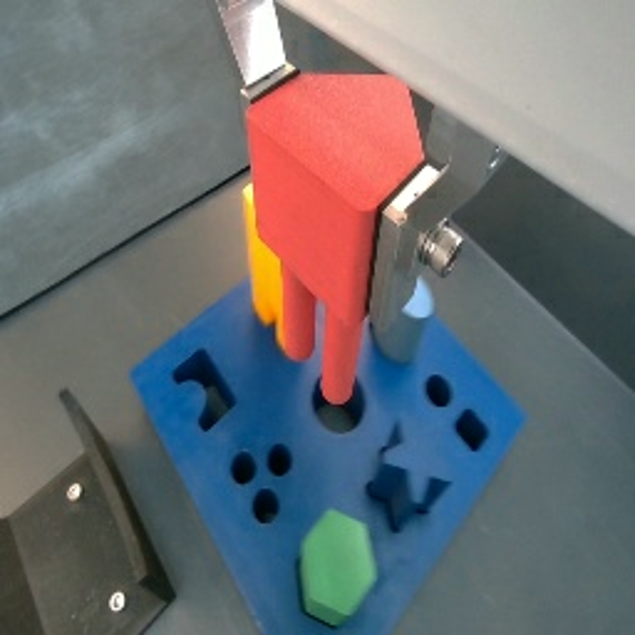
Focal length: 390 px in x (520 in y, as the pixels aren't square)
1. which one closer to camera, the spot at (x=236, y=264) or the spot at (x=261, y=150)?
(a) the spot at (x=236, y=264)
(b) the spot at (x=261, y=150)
(b)
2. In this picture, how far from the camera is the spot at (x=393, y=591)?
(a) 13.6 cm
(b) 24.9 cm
(b)
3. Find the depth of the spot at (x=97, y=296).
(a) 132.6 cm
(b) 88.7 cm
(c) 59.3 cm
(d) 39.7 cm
(d)
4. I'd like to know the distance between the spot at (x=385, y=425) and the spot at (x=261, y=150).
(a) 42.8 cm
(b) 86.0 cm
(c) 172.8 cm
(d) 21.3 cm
(d)
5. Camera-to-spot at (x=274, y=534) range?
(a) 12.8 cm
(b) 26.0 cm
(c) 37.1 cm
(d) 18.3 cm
(b)
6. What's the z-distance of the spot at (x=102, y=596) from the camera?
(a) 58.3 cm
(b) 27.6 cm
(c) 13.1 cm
(b)
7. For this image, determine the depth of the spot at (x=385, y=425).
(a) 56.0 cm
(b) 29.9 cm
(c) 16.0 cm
(b)
